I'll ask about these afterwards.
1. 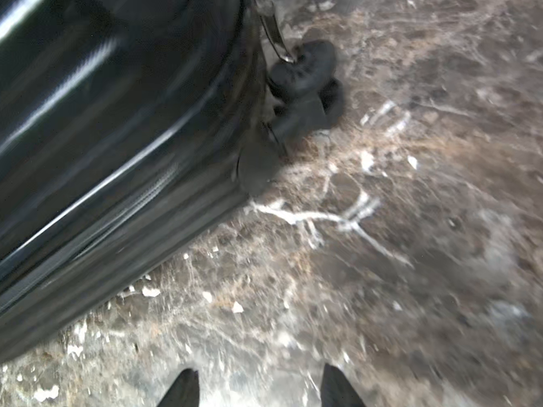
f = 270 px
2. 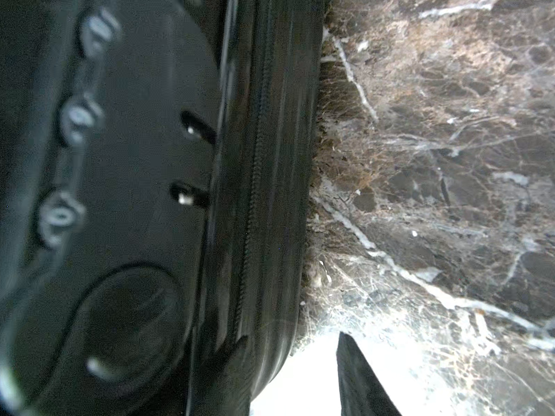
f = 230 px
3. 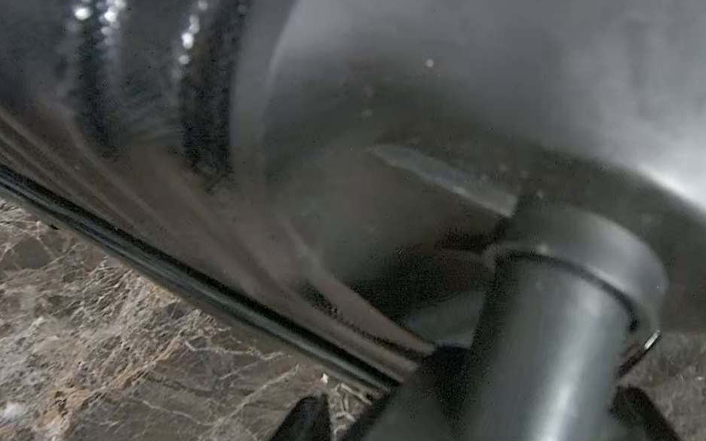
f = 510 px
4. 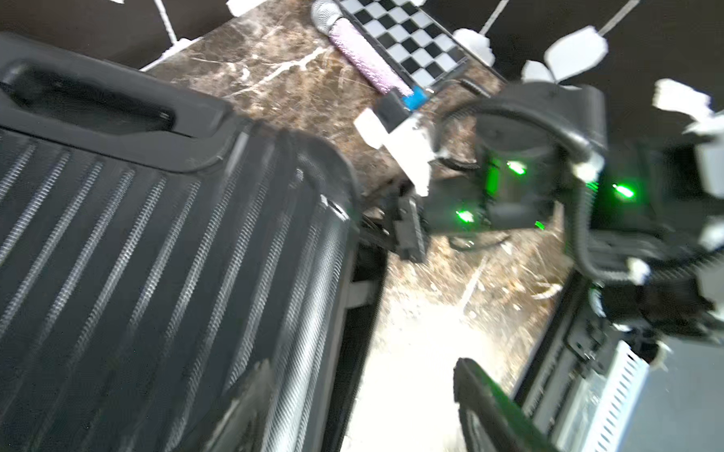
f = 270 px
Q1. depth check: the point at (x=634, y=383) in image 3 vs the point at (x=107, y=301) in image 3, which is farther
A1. The point at (x=107, y=301) in image 3.

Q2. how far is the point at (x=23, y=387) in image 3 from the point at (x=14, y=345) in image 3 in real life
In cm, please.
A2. 2.1 cm.

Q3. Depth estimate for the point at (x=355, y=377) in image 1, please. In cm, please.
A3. 17.0 cm.

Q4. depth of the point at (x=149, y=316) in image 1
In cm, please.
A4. 22.4 cm.

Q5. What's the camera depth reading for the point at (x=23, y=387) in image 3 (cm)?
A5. 29.8 cm.

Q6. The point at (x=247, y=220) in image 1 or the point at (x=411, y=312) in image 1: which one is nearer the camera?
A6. The point at (x=411, y=312) in image 1.

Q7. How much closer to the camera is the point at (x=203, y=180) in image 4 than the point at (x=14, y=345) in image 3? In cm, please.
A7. 13.4 cm.

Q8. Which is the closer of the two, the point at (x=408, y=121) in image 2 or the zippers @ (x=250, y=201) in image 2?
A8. The zippers @ (x=250, y=201) in image 2.

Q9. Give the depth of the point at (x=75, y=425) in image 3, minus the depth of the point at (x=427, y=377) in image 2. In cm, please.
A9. 15.5 cm.

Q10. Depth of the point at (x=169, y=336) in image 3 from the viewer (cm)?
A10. 29.2 cm.

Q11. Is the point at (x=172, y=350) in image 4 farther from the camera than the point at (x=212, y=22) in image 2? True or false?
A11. True.

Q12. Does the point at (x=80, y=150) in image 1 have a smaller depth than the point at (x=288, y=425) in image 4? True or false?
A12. True.

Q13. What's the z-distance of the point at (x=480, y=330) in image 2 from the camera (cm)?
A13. 12.3 cm.

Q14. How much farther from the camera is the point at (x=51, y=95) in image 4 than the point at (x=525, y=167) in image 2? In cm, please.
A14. 6.2 cm.

